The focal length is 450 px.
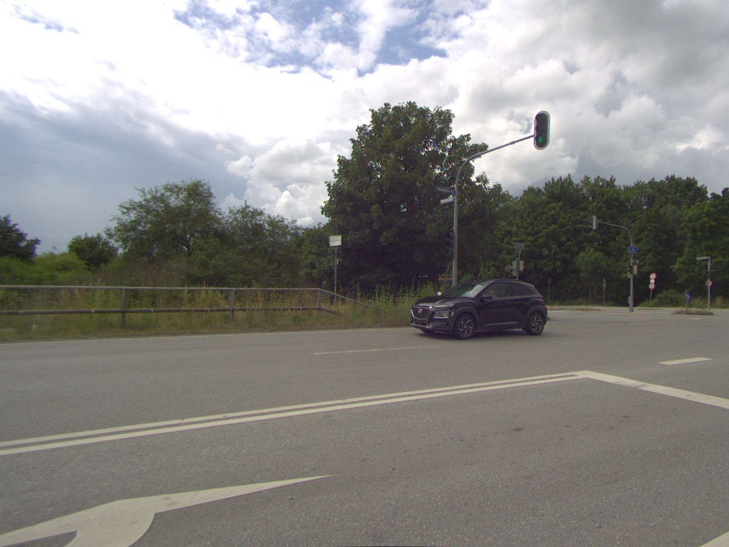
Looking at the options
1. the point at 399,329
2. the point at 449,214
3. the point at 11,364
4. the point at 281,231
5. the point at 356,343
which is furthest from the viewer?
the point at 281,231

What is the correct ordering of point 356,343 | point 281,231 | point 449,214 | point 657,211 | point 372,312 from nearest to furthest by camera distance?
1. point 356,343
2. point 372,312
3. point 449,214
4. point 281,231
5. point 657,211

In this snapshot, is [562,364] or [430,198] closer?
[562,364]

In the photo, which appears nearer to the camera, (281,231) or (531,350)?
(531,350)

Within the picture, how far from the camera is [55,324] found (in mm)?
11834

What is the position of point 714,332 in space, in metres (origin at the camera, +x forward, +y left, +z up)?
(12.77, -10.45, -1.70)

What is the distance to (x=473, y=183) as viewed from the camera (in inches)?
836

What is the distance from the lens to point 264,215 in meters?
25.9

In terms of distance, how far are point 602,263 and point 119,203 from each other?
145 feet

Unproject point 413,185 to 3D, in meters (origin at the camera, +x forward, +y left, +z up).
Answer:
(20.63, -2.26, 3.90)

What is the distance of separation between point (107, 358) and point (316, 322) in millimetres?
6162

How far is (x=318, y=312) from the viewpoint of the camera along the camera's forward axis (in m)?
14.3

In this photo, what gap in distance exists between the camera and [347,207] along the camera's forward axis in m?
21.3

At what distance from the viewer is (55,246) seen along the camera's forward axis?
1800 inches

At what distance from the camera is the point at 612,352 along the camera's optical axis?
9.04m

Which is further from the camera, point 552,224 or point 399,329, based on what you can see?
point 552,224

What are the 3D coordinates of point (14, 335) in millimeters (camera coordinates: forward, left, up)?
(10073, 7458, -1279)

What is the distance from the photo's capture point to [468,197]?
21867mm

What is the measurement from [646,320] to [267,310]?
577 inches

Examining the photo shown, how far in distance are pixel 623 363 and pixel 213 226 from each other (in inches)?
771

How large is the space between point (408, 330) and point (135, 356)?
22.4 ft

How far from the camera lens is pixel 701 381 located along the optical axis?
636 centimetres

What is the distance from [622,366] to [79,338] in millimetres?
10852
